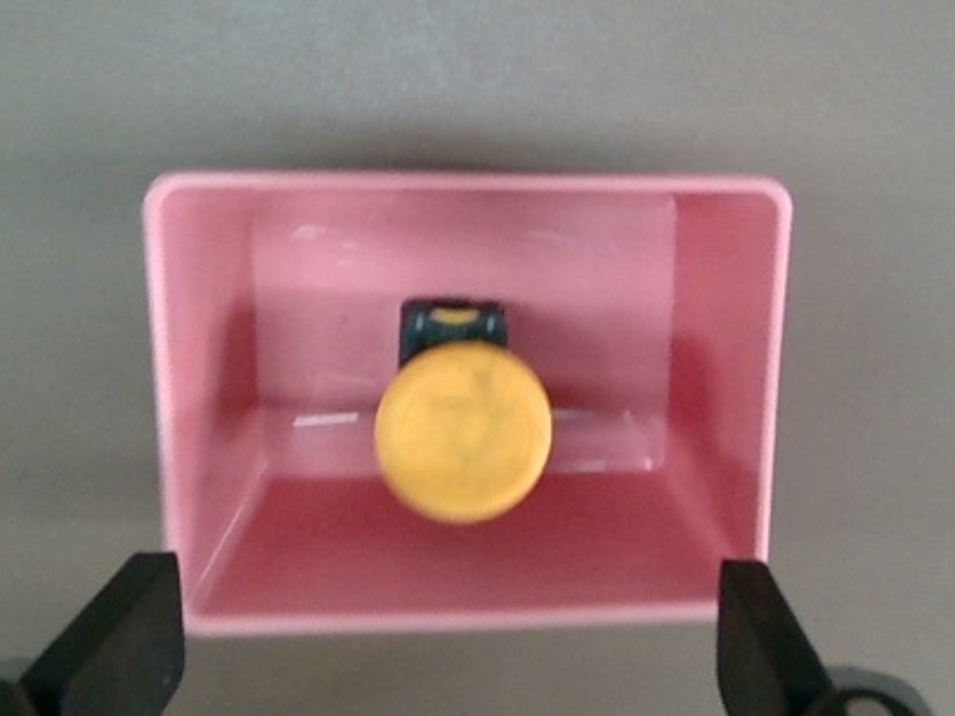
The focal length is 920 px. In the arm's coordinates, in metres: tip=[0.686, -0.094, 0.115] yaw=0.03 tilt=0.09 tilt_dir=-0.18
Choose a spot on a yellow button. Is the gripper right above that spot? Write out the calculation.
Yellow button: pixel (462, 417)
Where the gripper would land: (453, 494)
Offset right in the picture ≈ 0.003 m
Offset up in the picture ≈ 0.018 m
Picture right, in the arm's axes = (cos(yaw), sin(yaw)) = (cos(0.03), sin(0.03)) = (1.000, 0.030)
Picture up, in the arm's axes = (-sin(yaw), cos(yaw)) = (-0.030, 1.000)
Move = offset right · picture right + offset up · picture up = 0.003 · (1.000, 0.030) + 0.018 · (-0.030, 1.000) = (0.002, 0.018) m
Target = tip + move = (0.686, -0.094) + (0.002, 0.018) = (0.688, -0.076) m
Length of the move = √(0.002² + 0.018²) = 0.018 m
Lined up (within 0.02 m)? 0.018 < 0.02, so yes
